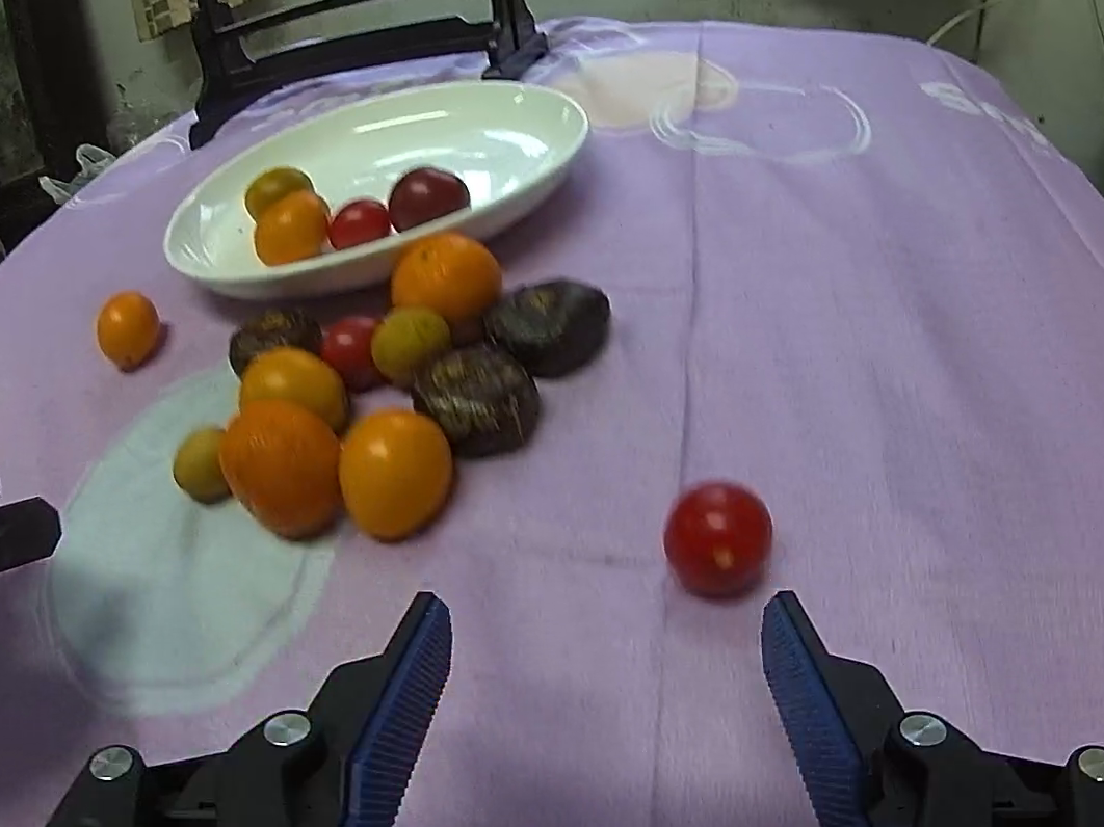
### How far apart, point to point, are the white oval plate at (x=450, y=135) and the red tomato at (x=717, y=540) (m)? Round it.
I'd say 0.35 m.

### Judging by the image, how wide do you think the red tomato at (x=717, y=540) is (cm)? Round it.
3 cm or so.

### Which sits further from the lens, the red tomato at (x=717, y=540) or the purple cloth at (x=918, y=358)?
My answer is the purple cloth.

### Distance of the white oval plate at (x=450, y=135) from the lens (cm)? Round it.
Estimated at 39 cm.

